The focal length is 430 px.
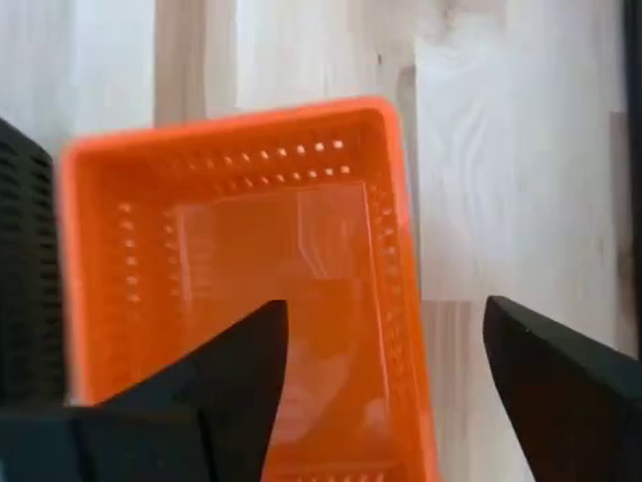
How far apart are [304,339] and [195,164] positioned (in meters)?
0.092

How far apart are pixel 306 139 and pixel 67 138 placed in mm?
146

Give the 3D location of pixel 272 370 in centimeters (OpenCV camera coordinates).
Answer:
(-1.0, 2.7, 9.0)

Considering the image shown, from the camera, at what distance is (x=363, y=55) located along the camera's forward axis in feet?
0.708

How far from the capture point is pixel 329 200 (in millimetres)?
204

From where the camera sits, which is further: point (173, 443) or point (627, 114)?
point (627, 114)

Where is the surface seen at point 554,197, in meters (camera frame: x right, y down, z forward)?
(0.112, -0.021, 0.201)

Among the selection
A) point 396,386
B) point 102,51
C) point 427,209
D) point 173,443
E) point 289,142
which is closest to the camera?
point 173,443

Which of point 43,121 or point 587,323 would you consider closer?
point 587,323

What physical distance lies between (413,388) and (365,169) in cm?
9.4

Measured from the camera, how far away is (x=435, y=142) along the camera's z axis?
209 mm

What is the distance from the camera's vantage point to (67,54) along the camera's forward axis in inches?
9.18

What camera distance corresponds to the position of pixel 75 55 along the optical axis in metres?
0.233

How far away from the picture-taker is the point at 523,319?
87 millimetres

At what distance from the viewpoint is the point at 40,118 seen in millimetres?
233

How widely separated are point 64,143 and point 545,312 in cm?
25.4

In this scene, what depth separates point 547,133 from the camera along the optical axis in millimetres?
204

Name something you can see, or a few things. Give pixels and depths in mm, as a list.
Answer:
- orange baskets (246, 255): 207 mm
